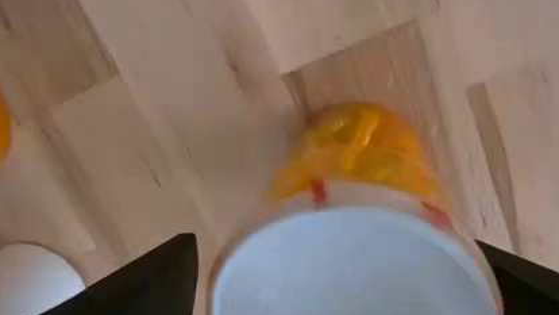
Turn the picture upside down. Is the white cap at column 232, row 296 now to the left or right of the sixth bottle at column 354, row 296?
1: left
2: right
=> 2
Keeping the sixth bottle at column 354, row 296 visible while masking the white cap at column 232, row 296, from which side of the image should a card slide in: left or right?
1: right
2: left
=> 2
